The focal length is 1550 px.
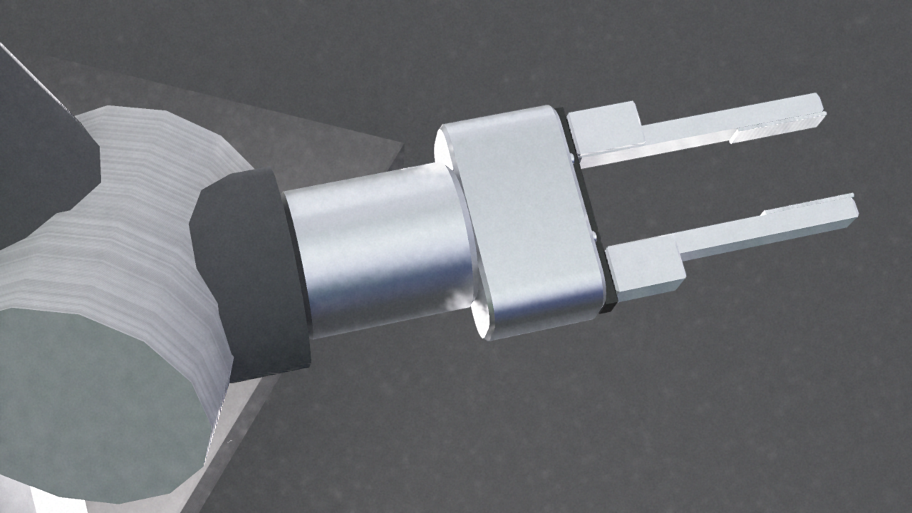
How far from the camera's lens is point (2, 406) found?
0.564 metres

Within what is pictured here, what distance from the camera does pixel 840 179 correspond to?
2.667 meters

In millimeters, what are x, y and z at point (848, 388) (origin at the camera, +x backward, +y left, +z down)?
(-2309, -586, 197)

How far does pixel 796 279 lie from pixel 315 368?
78.7cm

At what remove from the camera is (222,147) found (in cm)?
61.1

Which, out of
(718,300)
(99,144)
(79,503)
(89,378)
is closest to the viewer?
(89,378)

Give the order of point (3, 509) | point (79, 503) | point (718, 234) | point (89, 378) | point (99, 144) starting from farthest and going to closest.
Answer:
point (79, 503)
point (3, 509)
point (718, 234)
point (99, 144)
point (89, 378)

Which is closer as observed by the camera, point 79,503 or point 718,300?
point 79,503

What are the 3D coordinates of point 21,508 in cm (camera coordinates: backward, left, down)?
(-89.0, 25.0, 14.5)

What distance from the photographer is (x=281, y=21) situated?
116.82 inches

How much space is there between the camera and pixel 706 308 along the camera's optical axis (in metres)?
2.426

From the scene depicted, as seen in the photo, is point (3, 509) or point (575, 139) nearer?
point (575, 139)

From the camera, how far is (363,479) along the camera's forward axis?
2157mm

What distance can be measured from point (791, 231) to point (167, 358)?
26.3cm

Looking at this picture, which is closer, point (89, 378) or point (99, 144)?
point (89, 378)

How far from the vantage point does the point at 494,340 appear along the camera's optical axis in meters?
2.361

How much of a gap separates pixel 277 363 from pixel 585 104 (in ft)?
7.385

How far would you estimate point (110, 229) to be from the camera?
0.557 m

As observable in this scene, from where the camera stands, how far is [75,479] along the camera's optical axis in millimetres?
588

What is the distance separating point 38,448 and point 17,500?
0.326 meters

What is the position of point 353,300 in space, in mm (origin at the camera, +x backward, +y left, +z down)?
(-594, 39, 17)

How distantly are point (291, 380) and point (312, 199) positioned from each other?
171.4 cm

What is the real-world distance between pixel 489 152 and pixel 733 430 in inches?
66.79
